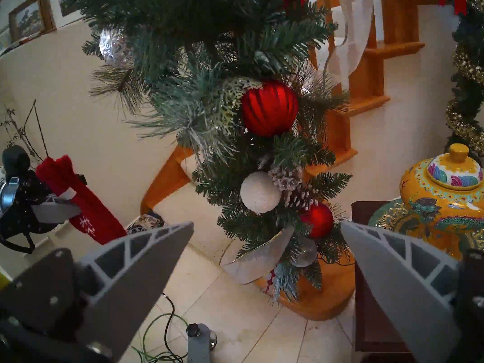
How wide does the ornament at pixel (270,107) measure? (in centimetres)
7.1 centimetres
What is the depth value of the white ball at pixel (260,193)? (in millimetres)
340 millimetres
